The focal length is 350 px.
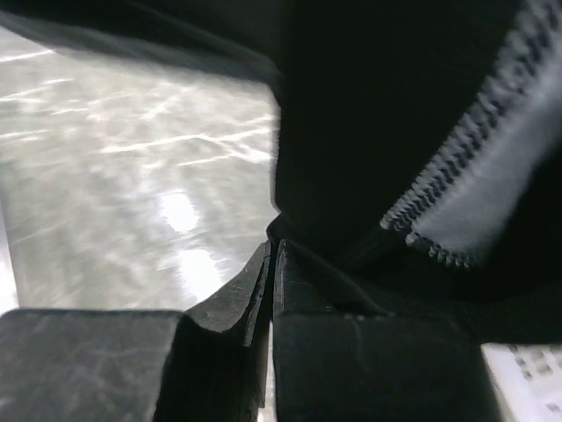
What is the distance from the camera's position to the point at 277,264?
121 millimetres

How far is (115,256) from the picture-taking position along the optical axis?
33.1 centimetres

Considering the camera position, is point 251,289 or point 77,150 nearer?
point 251,289

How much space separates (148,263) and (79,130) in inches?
6.92

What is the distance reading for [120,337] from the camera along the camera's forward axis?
33 millimetres

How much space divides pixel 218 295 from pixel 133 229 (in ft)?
0.921

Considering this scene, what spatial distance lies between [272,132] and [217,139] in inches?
2.26

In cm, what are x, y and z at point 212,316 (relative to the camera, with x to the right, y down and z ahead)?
(-1.6, 2.3, 7.4)

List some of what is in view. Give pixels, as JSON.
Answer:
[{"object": "underwear", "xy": [369, 114]}]

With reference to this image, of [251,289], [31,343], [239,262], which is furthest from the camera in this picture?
[239,262]

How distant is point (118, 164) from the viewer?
35.8cm

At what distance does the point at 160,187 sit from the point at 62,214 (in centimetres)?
10.6

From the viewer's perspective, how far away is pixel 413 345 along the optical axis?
0.032 meters

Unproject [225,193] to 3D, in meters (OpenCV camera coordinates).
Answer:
(-0.061, -0.015, 0.336)

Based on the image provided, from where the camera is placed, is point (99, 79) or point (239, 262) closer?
point (239, 262)

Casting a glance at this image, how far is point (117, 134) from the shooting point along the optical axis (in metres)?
0.368

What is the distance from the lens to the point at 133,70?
1.279 feet

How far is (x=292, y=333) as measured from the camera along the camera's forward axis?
3.3 centimetres
